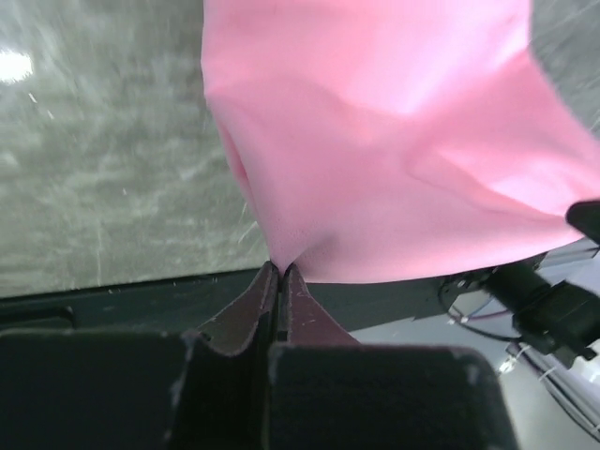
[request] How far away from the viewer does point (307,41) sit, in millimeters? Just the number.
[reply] 213
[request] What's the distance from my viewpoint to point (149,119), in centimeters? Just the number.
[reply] 22.0
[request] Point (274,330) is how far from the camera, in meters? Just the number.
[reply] 0.083
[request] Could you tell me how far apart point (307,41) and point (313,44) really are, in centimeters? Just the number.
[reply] 0.4
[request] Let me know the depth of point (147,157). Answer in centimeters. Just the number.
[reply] 23.3
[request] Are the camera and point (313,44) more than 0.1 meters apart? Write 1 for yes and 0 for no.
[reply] 1
